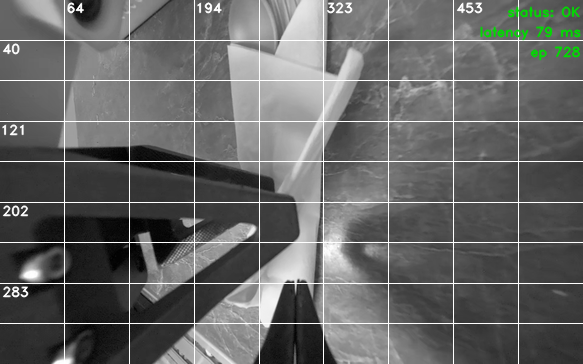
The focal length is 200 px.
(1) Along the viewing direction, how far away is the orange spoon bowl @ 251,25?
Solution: 122 mm
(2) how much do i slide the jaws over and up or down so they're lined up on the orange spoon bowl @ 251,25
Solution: 24 mm to the left; 107 mm up
